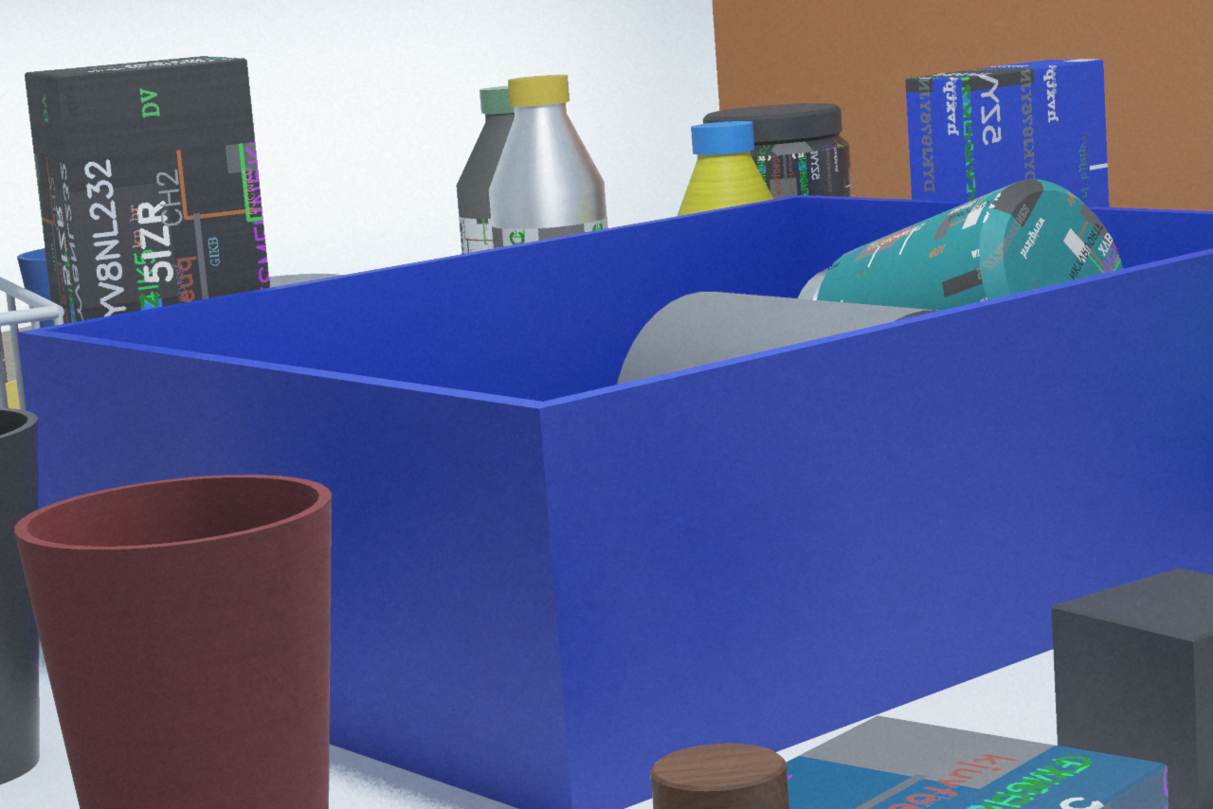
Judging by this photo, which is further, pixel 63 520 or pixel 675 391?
pixel 675 391

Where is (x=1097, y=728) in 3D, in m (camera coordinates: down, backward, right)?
(0.090, -0.691, 0.136)

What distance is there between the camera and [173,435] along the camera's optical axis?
0.83m

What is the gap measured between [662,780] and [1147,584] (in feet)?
0.74

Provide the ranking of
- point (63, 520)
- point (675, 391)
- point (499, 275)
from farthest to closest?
1. point (499, 275)
2. point (675, 391)
3. point (63, 520)

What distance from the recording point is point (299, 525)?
601 mm

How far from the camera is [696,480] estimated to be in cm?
71.9

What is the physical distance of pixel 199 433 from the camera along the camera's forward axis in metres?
0.82

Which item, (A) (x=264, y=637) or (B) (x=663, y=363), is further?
(B) (x=663, y=363)

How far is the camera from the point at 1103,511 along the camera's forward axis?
843 mm

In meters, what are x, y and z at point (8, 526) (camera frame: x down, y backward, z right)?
(0.037, -0.763, -0.183)

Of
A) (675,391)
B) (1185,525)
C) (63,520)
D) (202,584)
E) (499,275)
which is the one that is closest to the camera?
(202,584)

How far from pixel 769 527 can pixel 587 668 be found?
0.254 feet

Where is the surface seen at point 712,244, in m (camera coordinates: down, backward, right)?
(-0.071, -1.115, 0.047)

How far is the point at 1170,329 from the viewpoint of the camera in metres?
0.86

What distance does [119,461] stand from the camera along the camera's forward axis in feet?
2.83

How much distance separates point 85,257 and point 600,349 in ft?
0.77

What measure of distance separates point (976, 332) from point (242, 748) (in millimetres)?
300

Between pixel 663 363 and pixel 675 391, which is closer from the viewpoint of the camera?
pixel 675 391

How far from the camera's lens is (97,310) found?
0.96m

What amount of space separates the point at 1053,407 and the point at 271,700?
1.059 ft

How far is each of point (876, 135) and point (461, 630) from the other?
4.158 feet

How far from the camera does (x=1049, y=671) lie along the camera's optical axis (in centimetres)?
80.9
